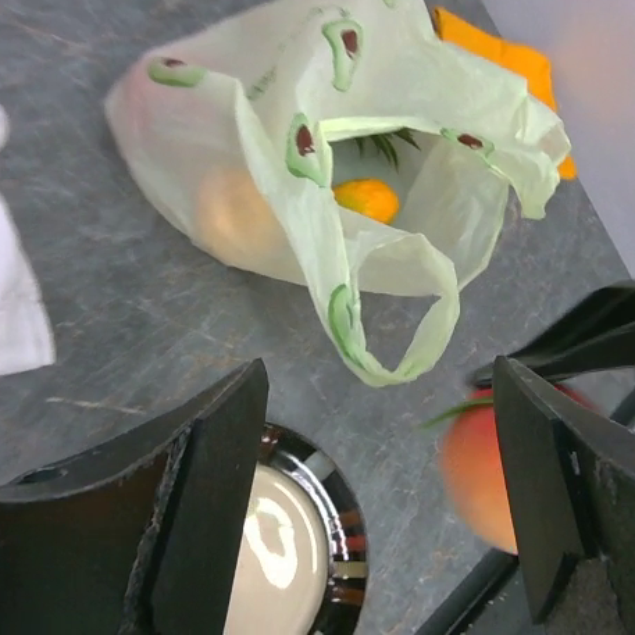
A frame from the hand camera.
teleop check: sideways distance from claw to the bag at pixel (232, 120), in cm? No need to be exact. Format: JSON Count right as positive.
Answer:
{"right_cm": -11}
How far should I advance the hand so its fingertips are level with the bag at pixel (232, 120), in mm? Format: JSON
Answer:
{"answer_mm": 268}
